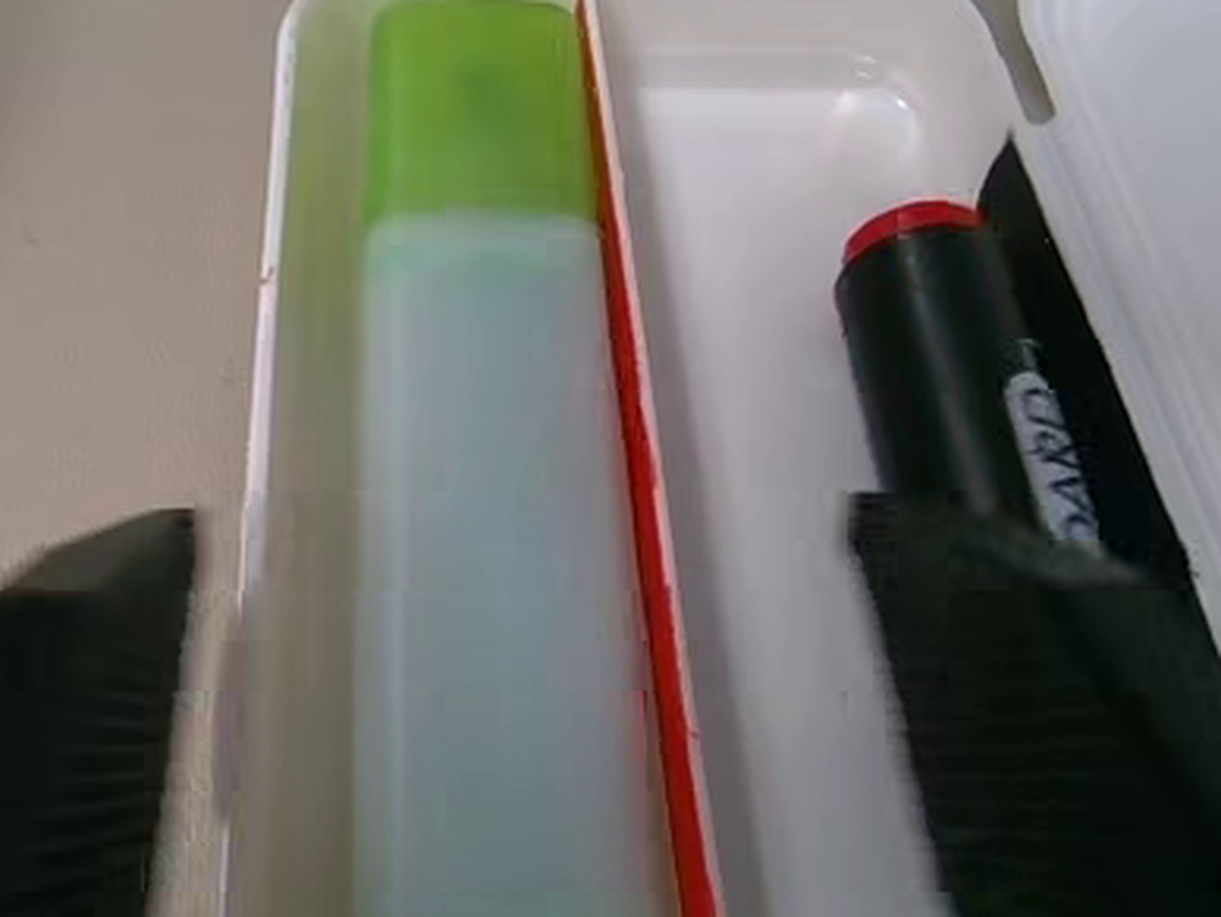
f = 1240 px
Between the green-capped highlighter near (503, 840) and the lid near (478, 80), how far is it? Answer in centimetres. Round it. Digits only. 9
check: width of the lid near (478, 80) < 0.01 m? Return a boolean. false
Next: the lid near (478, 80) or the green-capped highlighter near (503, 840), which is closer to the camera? green-capped highlighter
